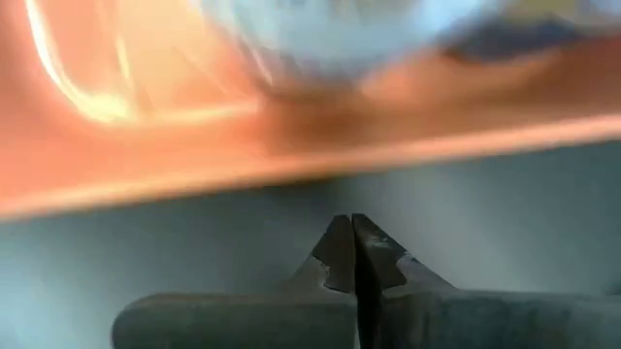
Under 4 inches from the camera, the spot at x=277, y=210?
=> No
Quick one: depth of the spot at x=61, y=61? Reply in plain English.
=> It's 5.5 inches away.
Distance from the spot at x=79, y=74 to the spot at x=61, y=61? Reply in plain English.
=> Close to 0.3 inches.
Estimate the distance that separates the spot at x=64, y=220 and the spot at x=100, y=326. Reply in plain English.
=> They're about 2.3 inches apart.
